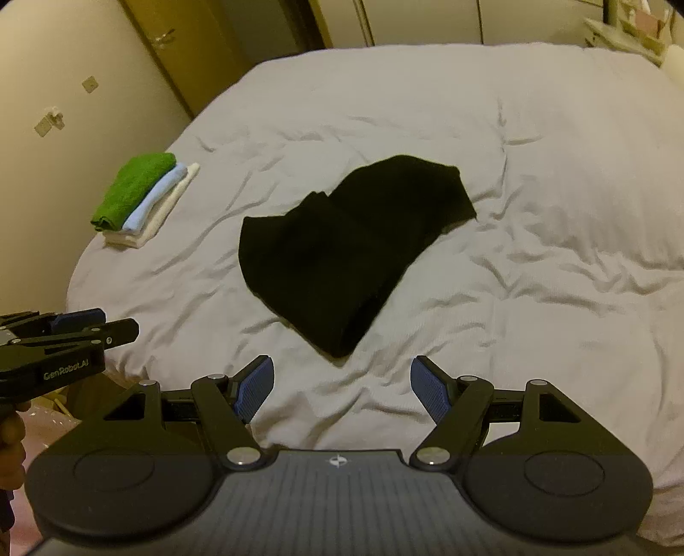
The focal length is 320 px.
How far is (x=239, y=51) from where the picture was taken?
2135 millimetres

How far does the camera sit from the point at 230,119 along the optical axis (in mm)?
986

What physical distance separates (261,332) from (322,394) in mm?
154

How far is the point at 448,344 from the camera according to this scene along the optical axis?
42.4 centimetres

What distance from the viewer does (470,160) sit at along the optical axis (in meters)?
0.61

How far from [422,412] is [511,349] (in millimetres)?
152

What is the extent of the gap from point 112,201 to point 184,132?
0.54m

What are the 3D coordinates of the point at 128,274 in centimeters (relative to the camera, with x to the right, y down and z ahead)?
(-55.7, -4.3, 70.2)

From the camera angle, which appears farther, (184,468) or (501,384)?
(501,384)

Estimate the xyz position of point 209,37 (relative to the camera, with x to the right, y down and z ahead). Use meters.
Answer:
(-1.051, -2.028, 1.777)

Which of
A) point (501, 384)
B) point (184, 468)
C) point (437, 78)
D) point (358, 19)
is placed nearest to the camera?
point (184, 468)

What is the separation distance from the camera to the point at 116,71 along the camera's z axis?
1.36 meters

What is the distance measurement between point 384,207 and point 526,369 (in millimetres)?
339

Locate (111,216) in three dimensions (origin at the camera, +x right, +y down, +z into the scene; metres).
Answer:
(-0.633, -0.205, 0.696)

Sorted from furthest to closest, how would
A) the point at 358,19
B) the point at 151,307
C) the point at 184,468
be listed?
the point at 358,19 > the point at 151,307 > the point at 184,468

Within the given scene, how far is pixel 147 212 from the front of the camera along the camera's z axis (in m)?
0.76

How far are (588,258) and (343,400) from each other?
0.46 metres

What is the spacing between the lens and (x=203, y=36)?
1715mm

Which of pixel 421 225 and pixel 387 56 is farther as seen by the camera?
pixel 387 56

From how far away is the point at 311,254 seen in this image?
1.707 ft

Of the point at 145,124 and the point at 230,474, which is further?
the point at 145,124

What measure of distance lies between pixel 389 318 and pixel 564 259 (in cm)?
31.5

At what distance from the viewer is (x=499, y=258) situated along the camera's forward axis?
48.1 centimetres
